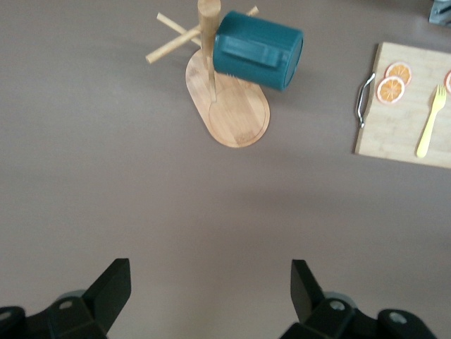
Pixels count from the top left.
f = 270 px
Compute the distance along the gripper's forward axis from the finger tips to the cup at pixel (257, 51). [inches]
Looks like 7.0 in.
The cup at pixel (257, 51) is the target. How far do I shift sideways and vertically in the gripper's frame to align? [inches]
The gripper should go 1.8 in right and 7.5 in up.
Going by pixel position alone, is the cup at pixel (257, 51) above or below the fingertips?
The cup at pixel (257, 51) appears above the fingertips in the photo.
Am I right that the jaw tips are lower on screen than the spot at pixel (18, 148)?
Yes.
